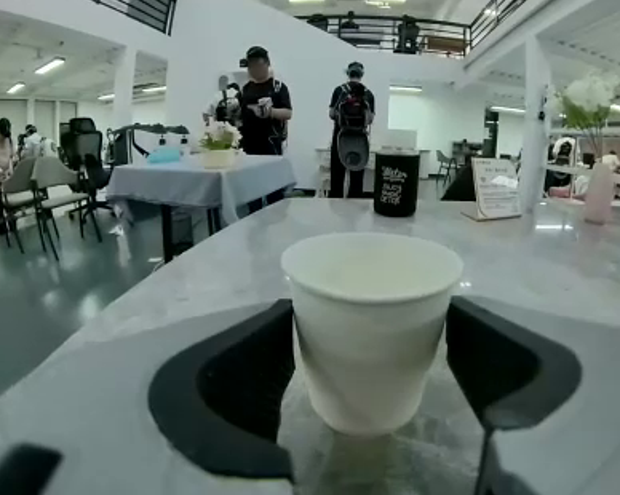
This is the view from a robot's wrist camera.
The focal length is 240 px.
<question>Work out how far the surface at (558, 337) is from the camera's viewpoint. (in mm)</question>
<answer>about 108 millimeters</answer>
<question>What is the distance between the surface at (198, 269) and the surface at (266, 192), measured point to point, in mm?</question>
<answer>about 1001 millimeters</answer>
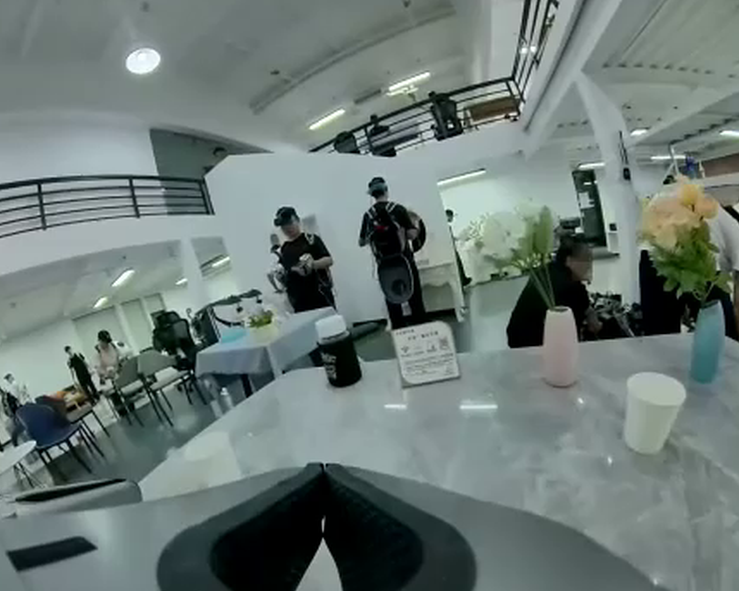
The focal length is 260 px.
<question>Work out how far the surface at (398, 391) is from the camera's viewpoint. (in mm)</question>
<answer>about 498 millimeters</answer>
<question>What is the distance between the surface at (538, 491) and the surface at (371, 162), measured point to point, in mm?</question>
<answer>about 4014 millimeters</answer>
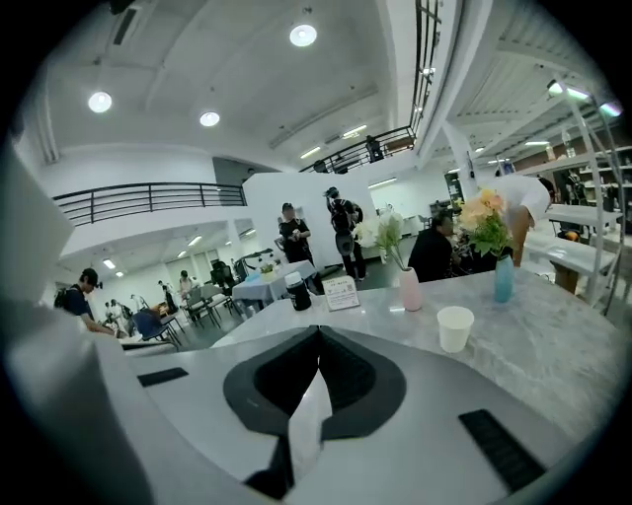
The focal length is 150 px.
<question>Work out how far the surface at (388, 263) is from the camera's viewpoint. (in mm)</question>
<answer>about 3064 millimeters</answer>
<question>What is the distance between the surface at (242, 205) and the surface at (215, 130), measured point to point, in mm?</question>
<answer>about 2837 millimeters</answer>
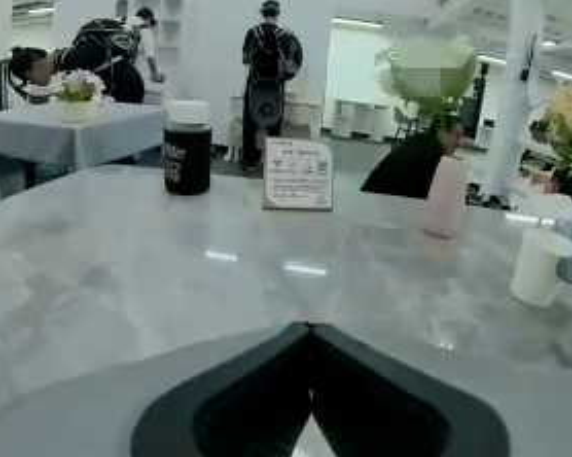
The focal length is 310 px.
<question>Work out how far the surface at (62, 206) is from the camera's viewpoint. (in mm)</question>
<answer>about 439 millimeters</answer>
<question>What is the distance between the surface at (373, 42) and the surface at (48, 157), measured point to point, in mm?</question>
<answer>about 5223 millimeters</answer>
